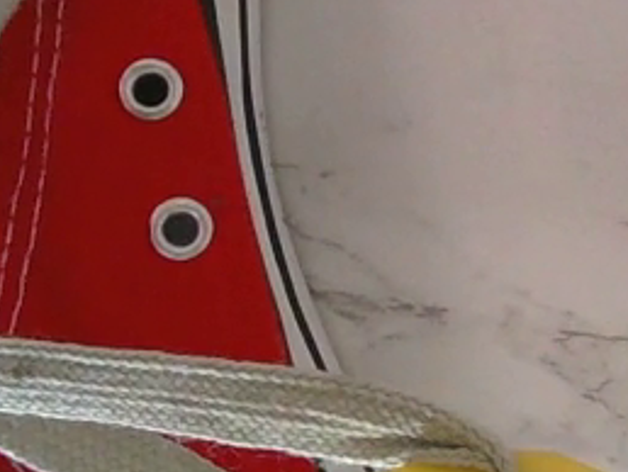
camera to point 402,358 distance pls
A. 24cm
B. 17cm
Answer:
B. 17cm
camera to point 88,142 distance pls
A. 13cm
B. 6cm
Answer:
A. 13cm
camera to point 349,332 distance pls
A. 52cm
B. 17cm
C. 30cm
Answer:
B. 17cm
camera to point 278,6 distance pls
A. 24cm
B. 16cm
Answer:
B. 16cm
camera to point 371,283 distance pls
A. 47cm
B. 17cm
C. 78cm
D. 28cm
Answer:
B. 17cm
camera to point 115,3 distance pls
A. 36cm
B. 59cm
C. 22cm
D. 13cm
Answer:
D. 13cm
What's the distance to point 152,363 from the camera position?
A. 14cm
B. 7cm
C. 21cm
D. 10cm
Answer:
D. 10cm
